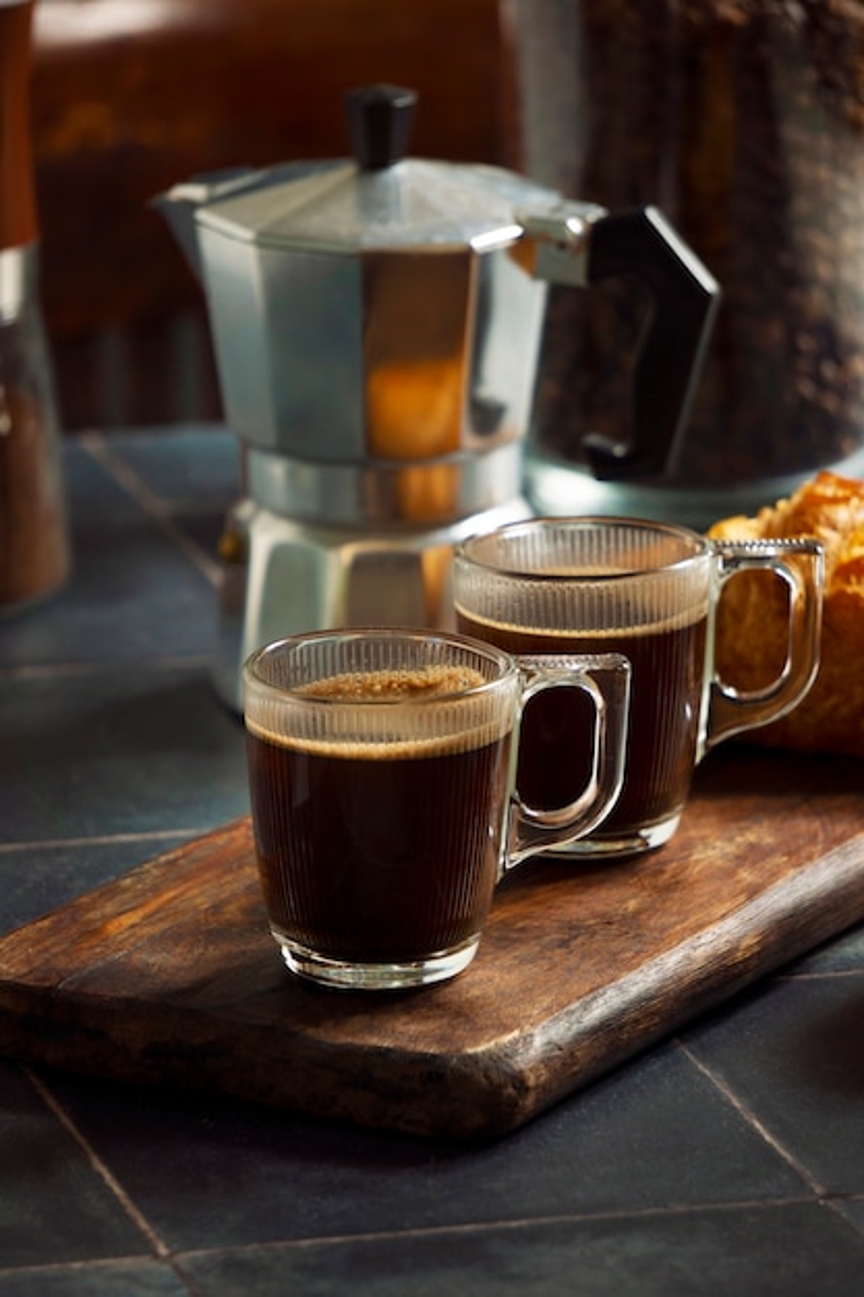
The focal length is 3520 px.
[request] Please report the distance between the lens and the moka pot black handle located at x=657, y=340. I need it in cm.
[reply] 106.3
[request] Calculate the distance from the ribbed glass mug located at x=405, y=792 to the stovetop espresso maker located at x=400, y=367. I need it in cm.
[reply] 24.8
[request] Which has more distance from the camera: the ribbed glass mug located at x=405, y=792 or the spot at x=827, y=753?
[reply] spot at x=827, y=753
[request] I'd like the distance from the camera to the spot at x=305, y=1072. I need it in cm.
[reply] 81.8
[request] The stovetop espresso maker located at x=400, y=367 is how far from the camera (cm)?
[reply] 104.5
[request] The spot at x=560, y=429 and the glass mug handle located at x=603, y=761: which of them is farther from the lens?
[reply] spot at x=560, y=429
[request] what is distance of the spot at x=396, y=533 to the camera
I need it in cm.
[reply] 107.7
